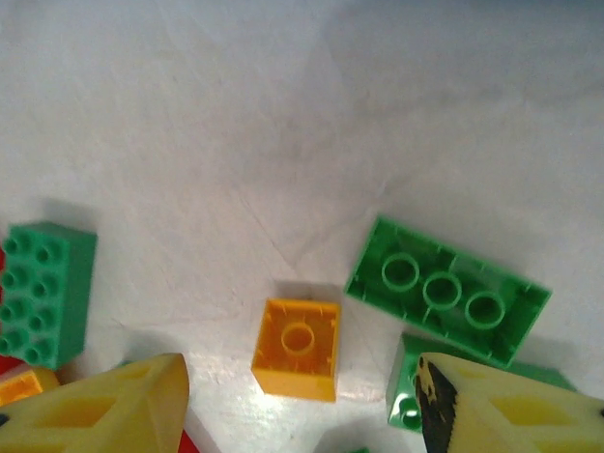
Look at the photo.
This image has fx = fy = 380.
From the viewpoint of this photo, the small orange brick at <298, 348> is 15.0 cm away.
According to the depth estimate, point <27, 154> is 18.3 cm from the camera.
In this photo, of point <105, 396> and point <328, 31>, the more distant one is point <328, 31>.
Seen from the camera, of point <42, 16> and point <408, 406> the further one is point <42, 16>.
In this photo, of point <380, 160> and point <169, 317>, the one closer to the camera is point <380, 160>.
